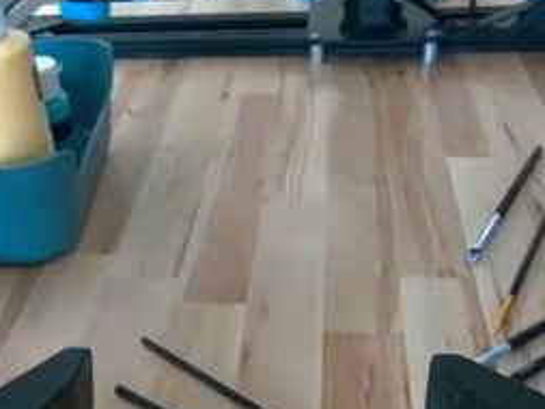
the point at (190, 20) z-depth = 77 centimeters.
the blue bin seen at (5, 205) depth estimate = 40 centimeters.
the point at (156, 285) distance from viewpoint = 42 centimeters.
